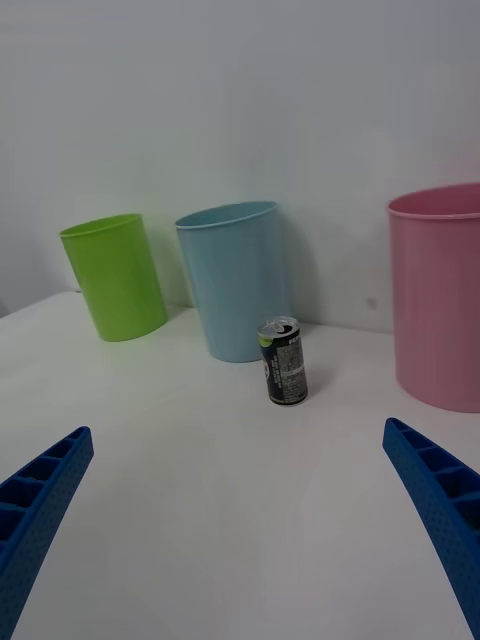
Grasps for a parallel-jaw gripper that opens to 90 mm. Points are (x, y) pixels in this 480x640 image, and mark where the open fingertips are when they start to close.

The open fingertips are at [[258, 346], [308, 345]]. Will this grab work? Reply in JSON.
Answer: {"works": true}

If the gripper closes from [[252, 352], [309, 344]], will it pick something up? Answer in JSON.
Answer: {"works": true}

